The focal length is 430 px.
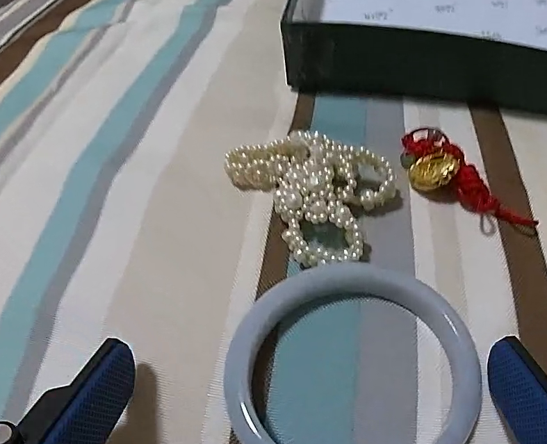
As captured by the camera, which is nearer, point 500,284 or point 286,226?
point 500,284

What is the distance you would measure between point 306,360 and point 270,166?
71 mm

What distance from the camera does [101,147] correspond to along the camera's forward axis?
0.601ft

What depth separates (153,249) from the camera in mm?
145

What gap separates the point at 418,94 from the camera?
0.187 m

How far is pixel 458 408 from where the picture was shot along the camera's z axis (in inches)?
3.92

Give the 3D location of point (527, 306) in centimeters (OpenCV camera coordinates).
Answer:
(8.1, 2.7, 11.8)

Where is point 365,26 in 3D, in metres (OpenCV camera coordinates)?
(0.038, -0.083, 0.164)

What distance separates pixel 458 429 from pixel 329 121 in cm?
13.4

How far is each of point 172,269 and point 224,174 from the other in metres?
0.046

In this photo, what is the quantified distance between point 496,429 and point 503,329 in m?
0.032

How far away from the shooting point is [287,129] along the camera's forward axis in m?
0.179

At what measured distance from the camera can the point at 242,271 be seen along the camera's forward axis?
0.136 m

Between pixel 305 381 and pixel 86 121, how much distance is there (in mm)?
164

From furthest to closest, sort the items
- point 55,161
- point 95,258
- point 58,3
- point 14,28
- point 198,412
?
point 58,3, point 14,28, point 55,161, point 95,258, point 198,412

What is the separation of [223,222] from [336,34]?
9.4cm

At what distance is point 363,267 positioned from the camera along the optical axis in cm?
12.7

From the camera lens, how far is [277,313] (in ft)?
0.400

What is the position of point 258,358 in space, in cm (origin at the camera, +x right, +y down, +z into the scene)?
(-0.5, 3.9, 11.7)

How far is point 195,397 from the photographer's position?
0.111m

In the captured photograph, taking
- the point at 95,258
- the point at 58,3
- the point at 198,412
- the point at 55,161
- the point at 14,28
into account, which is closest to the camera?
the point at 198,412

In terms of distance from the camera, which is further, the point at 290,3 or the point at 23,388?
the point at 290,3
